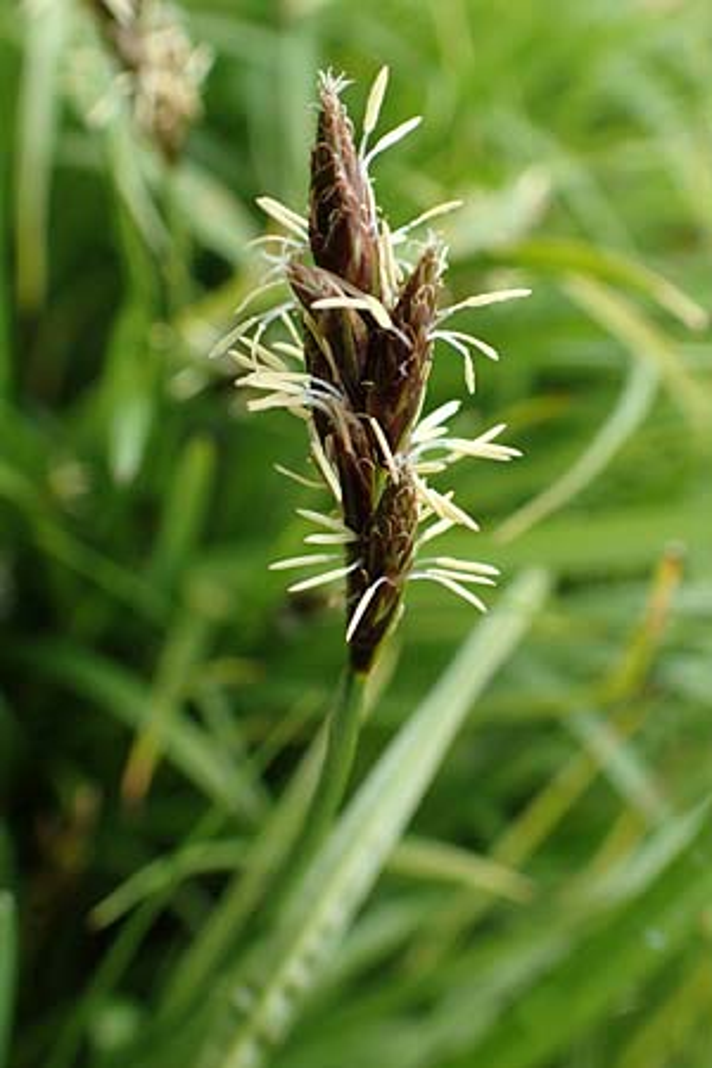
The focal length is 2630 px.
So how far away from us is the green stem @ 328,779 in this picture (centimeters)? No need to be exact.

11 cm.

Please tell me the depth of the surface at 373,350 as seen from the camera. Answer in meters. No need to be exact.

0.09 m.

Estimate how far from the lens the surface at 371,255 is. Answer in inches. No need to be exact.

4 in.

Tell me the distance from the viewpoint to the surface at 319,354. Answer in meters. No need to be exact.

0.09 m.

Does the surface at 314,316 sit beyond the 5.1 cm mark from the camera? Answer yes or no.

Yes.

